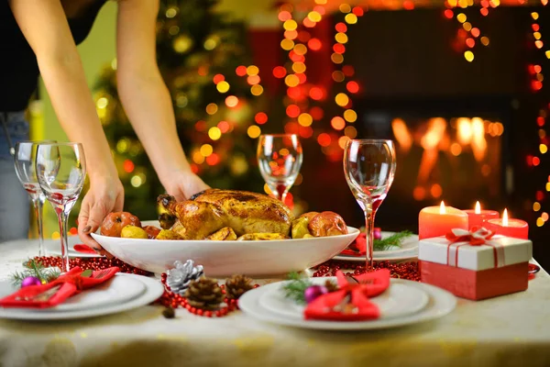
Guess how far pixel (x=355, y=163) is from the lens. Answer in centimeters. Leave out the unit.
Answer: 156
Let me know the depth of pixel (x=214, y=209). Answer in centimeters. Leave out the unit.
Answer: 162
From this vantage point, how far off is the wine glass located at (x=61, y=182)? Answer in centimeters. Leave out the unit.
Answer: 155
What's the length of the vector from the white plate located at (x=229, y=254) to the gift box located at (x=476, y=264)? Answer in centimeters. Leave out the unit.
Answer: 37
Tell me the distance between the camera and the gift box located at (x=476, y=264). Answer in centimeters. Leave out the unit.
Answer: 142
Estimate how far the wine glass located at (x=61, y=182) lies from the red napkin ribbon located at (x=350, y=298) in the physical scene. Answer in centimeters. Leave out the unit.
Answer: 49
